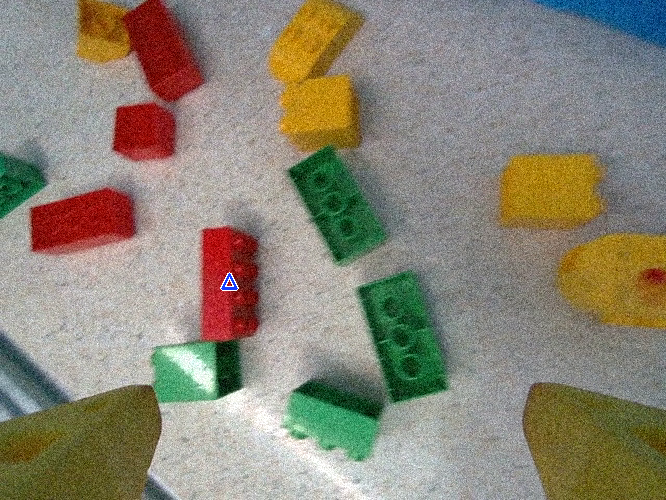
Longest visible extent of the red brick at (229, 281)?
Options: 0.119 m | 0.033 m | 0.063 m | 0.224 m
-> 0.063 m
